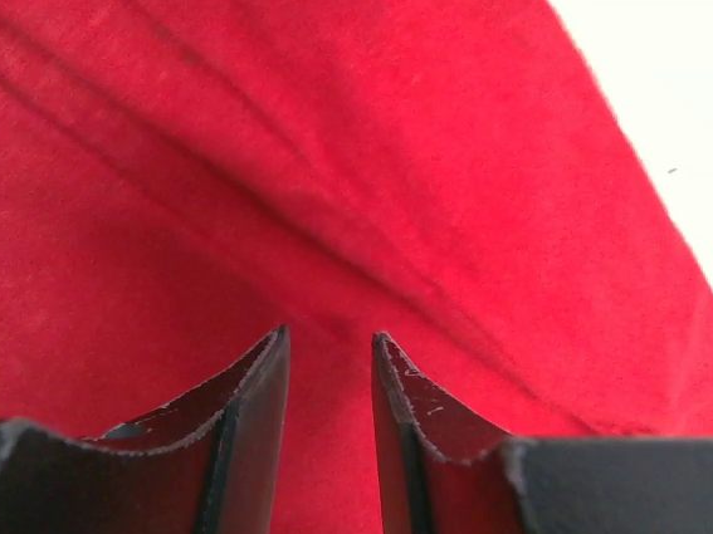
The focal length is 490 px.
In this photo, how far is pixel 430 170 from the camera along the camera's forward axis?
0.586 ft

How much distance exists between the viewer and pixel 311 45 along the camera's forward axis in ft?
0.48

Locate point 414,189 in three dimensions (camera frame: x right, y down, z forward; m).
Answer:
(0.020, -0.028, 0.177)

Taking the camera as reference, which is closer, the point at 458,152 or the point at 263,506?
the point at 263,506

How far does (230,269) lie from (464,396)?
0.12m

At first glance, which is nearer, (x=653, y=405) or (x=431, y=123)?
(x=431, y=123)

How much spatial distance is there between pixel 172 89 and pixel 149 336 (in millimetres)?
70

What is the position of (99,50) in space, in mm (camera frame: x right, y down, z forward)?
(-63, -53, 121)

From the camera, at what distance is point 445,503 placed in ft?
0.17

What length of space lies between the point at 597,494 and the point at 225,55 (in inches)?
5.38

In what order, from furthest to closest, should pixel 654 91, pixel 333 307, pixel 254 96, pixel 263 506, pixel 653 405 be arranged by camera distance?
pixel 653 405 → pixel 654 91 → pixel 333 307 → pixel 254 96 → pixel 263 506

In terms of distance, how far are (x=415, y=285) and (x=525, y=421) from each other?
0.11 m

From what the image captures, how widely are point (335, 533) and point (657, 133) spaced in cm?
24.3

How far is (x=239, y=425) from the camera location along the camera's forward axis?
0.285 feet

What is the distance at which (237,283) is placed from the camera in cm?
15.4

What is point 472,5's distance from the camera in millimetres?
171

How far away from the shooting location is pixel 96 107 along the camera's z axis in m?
0.12

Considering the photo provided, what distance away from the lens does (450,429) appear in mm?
77

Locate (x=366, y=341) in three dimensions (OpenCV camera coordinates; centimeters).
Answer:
(0.4, 2.8, 18.4)

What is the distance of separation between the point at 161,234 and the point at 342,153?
0.200 ft

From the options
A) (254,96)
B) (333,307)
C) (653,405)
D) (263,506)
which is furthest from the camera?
(653,405)

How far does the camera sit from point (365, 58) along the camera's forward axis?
0.16 metres

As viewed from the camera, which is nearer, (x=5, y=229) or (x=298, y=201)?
(x=5, y=229)
